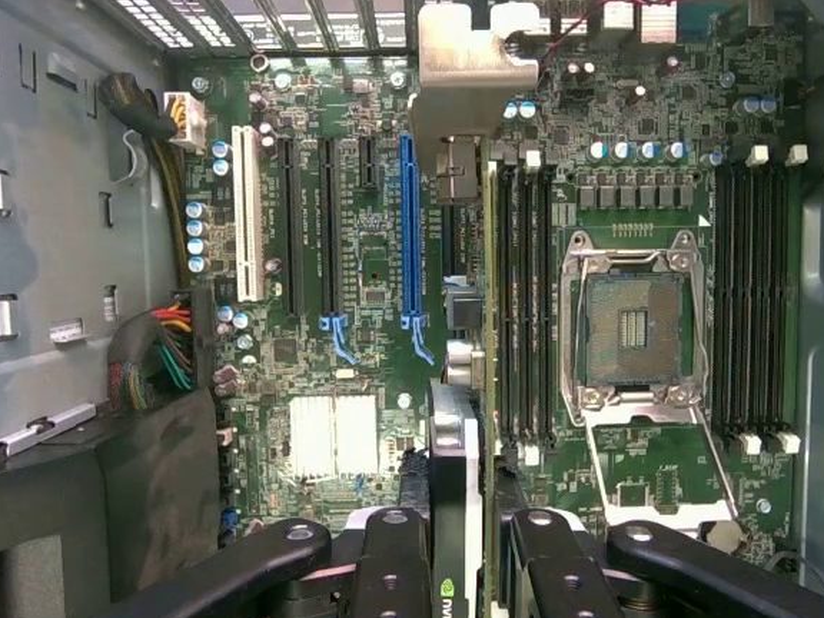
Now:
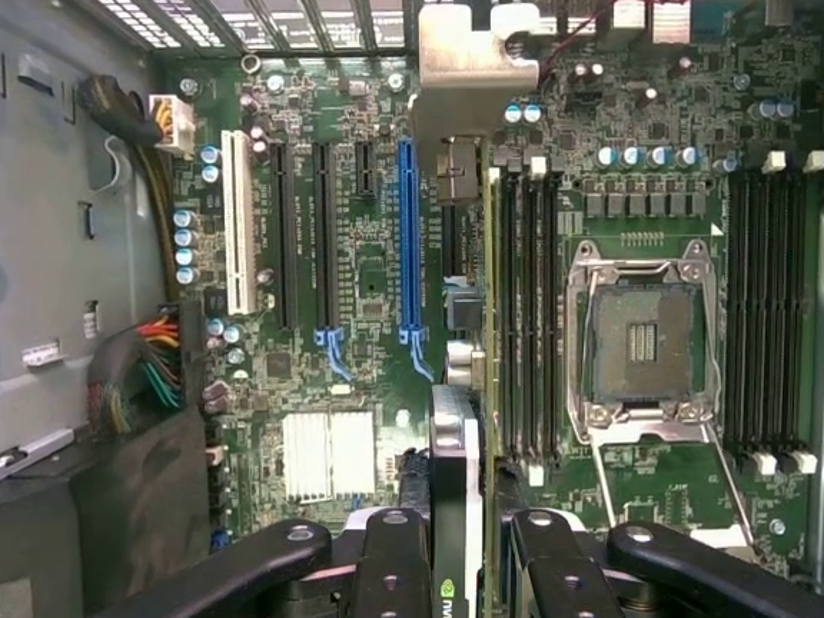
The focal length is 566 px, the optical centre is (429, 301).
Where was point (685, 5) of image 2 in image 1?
[672, 6]
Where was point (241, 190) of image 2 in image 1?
[250, 183]
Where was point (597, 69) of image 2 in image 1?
[589, 67]
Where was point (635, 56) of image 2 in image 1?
[625, 55]
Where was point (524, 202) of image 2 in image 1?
[520, 194]
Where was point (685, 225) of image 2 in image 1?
[674, 216]
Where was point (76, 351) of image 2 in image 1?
[97, 332]
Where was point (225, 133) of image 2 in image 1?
[235, 129]
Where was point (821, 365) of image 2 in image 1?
[804, 350]
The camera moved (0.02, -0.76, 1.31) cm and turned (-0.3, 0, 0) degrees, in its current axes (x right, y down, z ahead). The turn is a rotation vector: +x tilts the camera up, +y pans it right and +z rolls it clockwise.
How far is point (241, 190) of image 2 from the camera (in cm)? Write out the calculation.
Same point in image 1: (250, 183)
Lens distortion: small
Without the rotation = (250, 183) rotated by (0.3, 0, 0) degrees = (250, 180)
Disparity in y = 180 − 190 = -10 px
Pixels from centre = 180 − 301 = -121 px
Depth = (focal length × move down − pixels from centre × move ahead) ÷ disparity = (566 × (-0.76) − (-121) × 1.31) ÷ (-10) = (-430.16 − (-158.51)) ÷ (-10) = -271.65 ÷ (-10) = 27.2 cm
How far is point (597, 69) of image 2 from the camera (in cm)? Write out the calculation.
Same point in image 1: (589, 67)
Lens distortion: small
Without the rotation = (589, 67) rotated by (0.3, 0, 0) degrees = (589, 64)
Disparity in x = 589 − 597 = -8 px, too small to triangulate
Depth ≈ 26.2 cm
